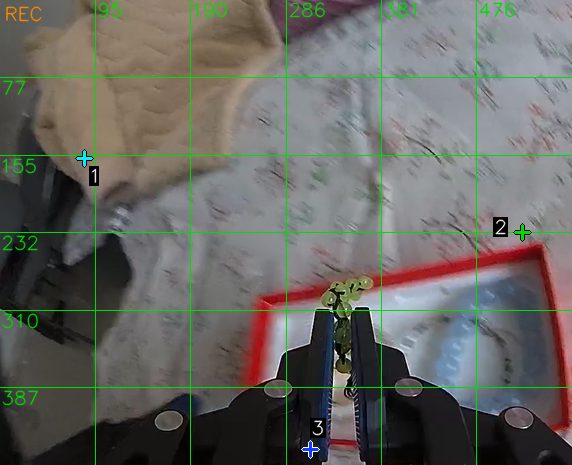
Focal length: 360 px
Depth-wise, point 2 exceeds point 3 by 13 centimeters.
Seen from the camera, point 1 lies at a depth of 61 centimeters.
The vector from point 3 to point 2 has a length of 20 centimeters.
